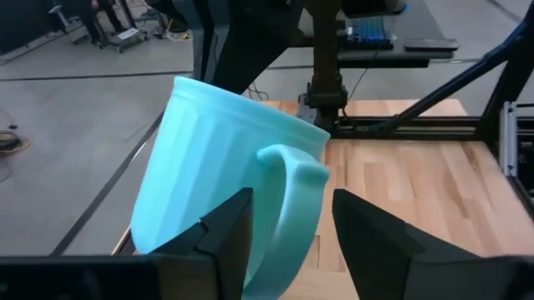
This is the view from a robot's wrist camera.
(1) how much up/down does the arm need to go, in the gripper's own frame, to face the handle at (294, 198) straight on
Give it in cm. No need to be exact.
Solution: Up by 1 centimeter.
